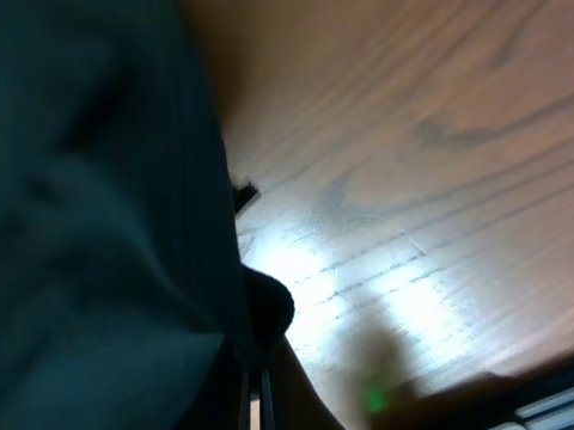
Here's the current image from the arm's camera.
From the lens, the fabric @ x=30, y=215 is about 10.2 inches away.
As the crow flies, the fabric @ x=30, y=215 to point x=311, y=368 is 9.4 inches.
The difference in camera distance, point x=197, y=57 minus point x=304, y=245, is -1.5 inches.
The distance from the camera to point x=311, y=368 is 12.0 inches.
